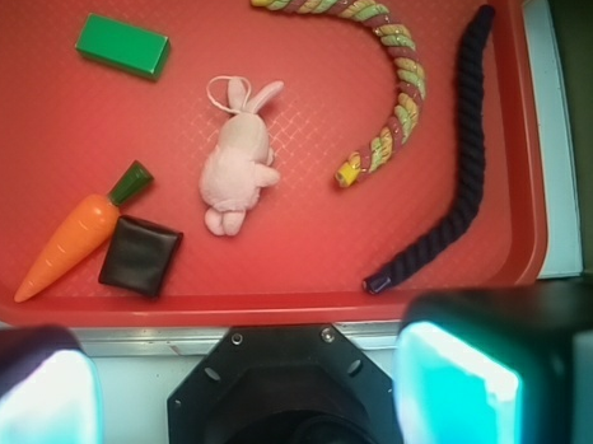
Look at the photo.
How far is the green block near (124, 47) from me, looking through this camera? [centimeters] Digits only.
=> 26.9
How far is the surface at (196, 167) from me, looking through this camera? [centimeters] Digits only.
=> 28.2
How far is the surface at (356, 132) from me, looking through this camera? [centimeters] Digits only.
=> 29.6
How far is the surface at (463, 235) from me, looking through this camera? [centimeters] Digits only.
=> 30.2
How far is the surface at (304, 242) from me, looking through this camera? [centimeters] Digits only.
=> 28.8
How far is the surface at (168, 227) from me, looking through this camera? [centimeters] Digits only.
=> 27.8
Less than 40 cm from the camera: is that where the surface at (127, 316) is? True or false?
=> true
